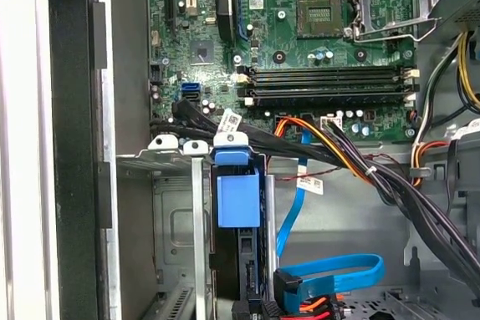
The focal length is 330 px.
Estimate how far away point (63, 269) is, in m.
0.154
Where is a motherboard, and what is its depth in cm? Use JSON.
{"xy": [263, 51], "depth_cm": 30.8}
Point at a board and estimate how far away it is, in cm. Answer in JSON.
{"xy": [187, 54], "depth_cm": 30.9}
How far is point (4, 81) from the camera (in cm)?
33.4
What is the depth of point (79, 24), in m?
0.152
